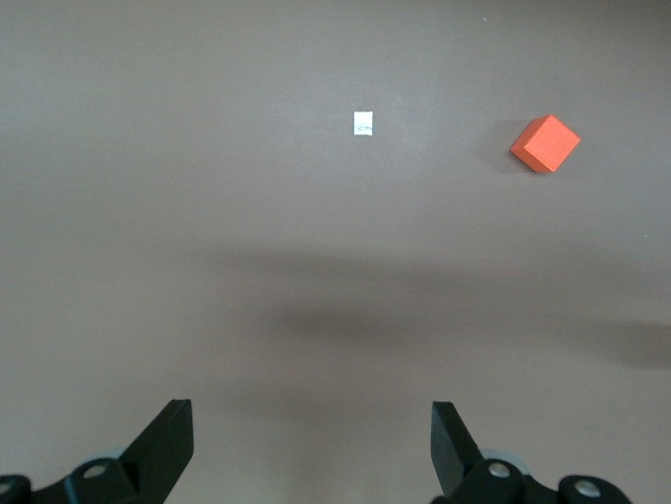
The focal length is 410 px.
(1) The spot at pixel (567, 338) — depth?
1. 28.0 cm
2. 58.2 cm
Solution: 2
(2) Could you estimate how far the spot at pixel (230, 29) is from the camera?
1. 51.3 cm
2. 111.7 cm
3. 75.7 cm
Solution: 1
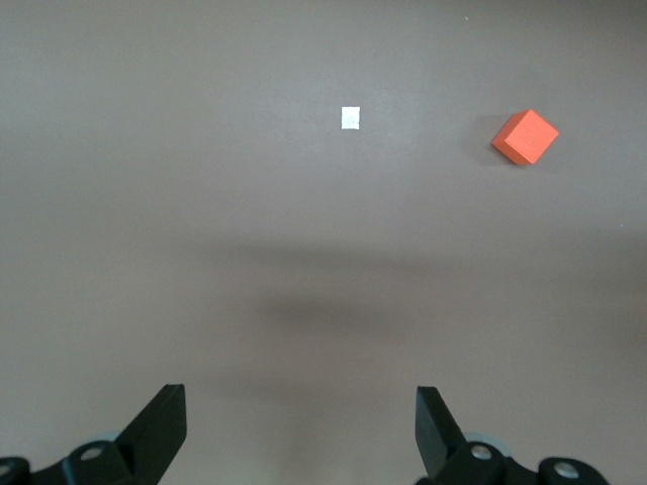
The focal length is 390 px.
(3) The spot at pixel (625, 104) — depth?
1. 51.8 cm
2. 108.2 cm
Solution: 1
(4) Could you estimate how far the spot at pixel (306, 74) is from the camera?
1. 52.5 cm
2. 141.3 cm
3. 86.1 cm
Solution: 1
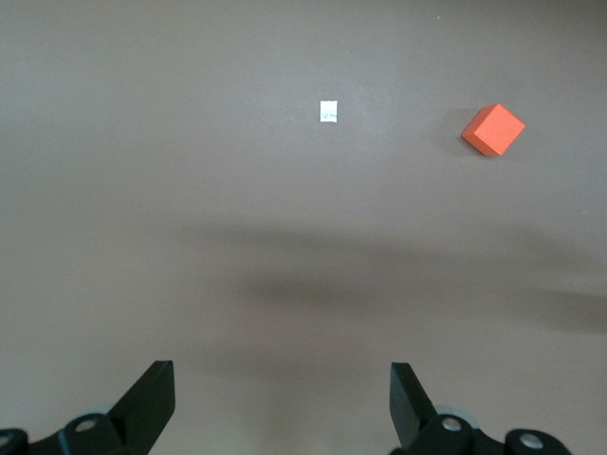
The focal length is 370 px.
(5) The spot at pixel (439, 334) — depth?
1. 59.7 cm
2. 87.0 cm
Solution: 1
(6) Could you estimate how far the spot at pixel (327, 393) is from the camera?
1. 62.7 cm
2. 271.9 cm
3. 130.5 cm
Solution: 1
